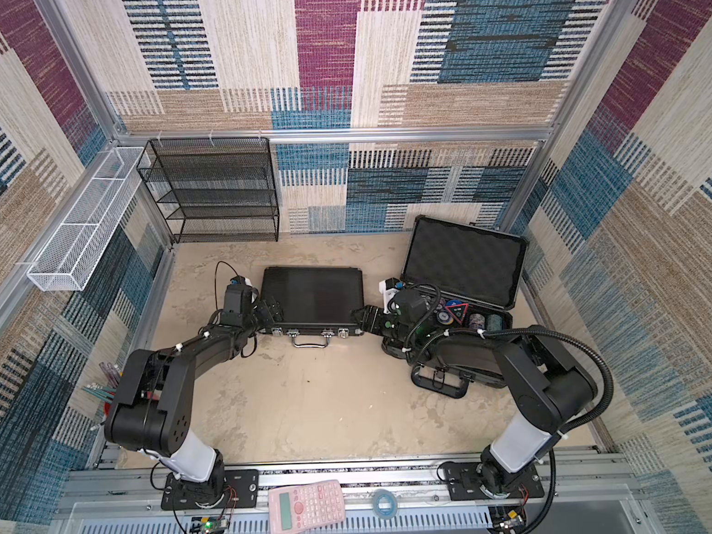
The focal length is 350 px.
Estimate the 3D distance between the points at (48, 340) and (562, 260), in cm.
127.0
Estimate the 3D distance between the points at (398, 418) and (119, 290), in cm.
82.2
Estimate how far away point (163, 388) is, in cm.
51.4
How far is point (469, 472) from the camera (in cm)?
75.9
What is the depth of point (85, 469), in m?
0.826
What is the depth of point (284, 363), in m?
0.937
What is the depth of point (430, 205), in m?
1.191
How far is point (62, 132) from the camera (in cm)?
77.2
